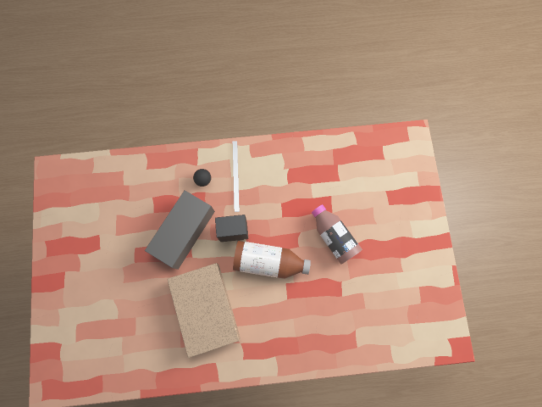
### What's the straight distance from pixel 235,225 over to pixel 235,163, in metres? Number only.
0.175

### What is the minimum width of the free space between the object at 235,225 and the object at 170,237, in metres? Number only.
0.023

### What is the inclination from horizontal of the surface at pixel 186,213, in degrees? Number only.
0

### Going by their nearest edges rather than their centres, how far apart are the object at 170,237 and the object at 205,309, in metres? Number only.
0.016

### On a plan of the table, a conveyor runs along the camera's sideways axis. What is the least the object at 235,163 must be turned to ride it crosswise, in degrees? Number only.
4

